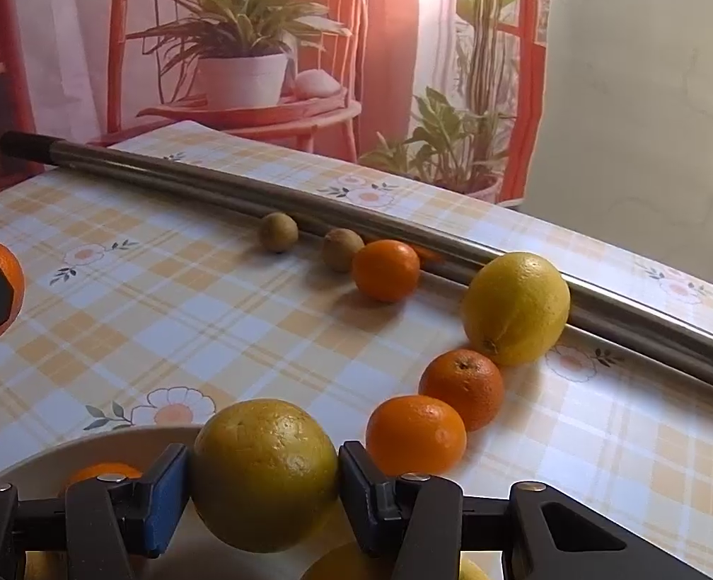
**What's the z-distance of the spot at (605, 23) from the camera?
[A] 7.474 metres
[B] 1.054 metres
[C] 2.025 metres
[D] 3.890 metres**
[B] 1.054 metres

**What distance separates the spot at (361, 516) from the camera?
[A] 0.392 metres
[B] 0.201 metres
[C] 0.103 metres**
[C] 0.103 metres

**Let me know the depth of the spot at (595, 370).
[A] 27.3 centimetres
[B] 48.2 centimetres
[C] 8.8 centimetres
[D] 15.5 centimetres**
[A] 27.3 centimetres

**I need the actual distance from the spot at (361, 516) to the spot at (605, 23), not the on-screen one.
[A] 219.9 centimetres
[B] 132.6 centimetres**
[B] 132.6 centimetres

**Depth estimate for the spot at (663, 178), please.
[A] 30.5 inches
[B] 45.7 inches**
[B] 45.7 inches

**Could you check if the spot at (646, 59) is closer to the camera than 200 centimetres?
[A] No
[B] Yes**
[B] Yes

